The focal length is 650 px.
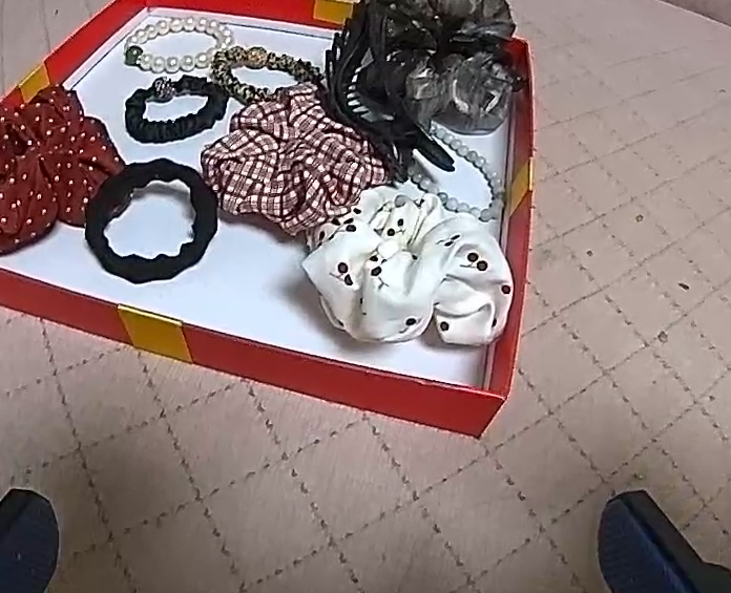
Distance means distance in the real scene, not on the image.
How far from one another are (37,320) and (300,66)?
8.31 inches

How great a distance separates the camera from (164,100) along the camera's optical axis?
332mm

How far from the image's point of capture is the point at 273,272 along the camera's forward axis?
265mm

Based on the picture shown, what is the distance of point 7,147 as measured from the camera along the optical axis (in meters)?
0.251

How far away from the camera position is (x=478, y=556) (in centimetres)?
20.4

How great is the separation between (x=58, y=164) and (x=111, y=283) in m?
0.057

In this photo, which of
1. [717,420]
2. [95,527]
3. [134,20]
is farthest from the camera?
[134,20]

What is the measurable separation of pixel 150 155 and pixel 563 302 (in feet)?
0.686

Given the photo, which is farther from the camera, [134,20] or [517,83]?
[134,20]

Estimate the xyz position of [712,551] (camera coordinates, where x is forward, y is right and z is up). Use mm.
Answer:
(209, 135, -97)

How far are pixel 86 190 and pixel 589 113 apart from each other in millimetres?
302

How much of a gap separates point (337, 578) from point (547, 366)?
12.2 centimetres

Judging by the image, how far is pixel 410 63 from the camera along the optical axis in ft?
1.071

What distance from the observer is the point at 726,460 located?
23.6 cm

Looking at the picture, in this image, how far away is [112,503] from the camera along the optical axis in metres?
0.200

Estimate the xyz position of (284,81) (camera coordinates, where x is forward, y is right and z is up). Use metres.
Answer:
(0.359, -0.046, 0.125)

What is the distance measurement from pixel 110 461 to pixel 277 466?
0.059 meters

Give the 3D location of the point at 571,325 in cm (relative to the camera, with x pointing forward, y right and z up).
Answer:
(27.4, 9.1, -1.3)

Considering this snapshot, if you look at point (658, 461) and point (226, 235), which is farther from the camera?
point (226, 235)

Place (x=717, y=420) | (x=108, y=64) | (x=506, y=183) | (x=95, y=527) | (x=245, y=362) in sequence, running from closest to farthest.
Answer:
(x=95, y=527)
(x=245, y=362)
(x=717, y=420)
(x=506, y=183)
(x=108, y=64)

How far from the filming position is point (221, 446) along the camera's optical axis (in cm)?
21.8

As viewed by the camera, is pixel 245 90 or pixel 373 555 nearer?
pixel 373 555

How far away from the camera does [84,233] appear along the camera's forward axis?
0.870ft
